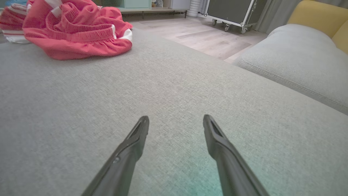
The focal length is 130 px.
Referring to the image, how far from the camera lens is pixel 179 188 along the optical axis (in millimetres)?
111

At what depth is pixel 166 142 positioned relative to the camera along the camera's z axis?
5.46 inches

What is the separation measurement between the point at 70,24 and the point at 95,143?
232 mm

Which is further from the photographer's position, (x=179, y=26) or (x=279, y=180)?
(x=179, y=26)

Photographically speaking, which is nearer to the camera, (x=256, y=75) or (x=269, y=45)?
(x=256, y=75)

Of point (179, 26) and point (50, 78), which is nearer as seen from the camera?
point (50, 78)

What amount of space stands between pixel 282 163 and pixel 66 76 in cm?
30.7

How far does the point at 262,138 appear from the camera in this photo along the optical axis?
0.15 m

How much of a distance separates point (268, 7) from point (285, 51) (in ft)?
10.08

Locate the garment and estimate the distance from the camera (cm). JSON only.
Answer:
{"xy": [75, 30], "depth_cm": 23.9}

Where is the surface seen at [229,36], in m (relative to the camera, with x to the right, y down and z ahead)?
(0.863, -1.124, 2.063)

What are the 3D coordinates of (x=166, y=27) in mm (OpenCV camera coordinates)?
(-110, -1215, 1985)

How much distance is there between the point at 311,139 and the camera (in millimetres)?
161

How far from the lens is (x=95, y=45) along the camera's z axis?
24.2 cm

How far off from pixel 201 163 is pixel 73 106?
16.7cm

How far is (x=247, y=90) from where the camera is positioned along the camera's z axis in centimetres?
22.6

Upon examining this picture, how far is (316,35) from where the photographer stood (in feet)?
3.91

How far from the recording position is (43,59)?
23.9 cm
